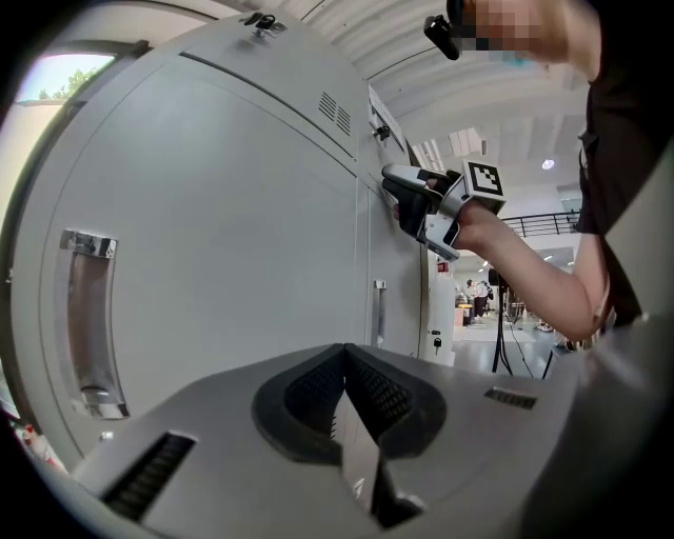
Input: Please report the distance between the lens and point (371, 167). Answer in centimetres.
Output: about 25.1 centimeters
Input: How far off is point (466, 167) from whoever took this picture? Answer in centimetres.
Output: about 17.3 centimeters
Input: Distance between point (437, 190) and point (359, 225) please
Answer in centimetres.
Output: about 13.7 centimeters
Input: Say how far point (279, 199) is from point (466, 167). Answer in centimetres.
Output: about 25.6 centimeters
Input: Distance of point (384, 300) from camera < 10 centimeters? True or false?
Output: false
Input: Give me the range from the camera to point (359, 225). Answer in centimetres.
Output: about 21.0 centimeters
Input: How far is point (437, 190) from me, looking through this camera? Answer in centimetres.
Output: about 20.6 centimeters
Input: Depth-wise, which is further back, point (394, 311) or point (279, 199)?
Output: point (394, 311)
